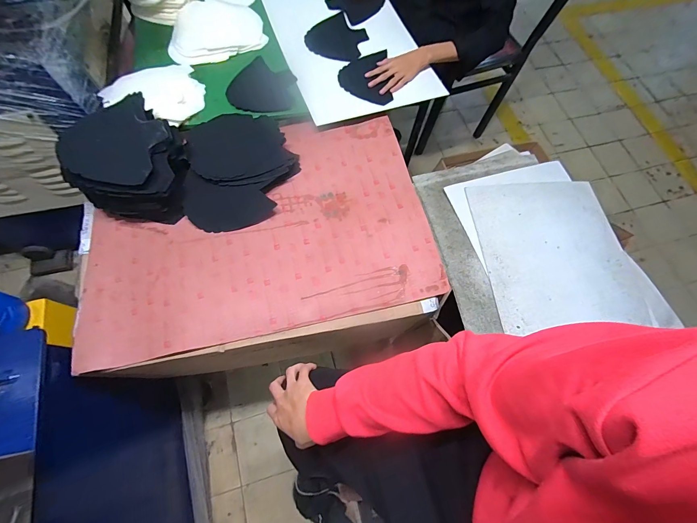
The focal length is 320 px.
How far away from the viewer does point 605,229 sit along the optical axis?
89.8cm

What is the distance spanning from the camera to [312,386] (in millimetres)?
470

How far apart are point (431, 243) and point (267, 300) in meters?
0.394

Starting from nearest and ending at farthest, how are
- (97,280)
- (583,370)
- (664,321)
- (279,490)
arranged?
(583,370)
(97,280)
(664,321)
(279,490)

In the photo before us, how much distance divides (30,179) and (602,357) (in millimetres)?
1361

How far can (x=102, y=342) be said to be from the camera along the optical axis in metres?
0.628

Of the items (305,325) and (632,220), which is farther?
(632,220)

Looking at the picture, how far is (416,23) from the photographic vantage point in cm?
108.3

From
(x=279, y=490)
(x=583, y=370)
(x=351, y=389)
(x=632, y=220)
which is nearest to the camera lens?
(x=583, y=370)

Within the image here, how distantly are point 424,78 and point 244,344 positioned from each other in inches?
33.91

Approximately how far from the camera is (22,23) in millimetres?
643

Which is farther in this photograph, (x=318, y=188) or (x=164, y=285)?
(x=318, y=188)

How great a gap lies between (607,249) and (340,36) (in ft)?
3.249

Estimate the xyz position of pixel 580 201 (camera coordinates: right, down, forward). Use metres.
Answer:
(0.677, -0.174, 0.932)

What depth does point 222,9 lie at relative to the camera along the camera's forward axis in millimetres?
961

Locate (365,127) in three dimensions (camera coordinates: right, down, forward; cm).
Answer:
(4.4, -36.1, 86.2)

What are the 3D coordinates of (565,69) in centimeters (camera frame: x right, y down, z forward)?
(125.6, -111.1, 184.6)

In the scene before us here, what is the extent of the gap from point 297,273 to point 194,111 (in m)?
0.515

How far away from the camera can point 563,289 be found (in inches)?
32.46

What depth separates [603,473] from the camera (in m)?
0.162

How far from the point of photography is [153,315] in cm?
66.0

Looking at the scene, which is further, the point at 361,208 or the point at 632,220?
the point at 632,220

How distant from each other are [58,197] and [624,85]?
2685mm
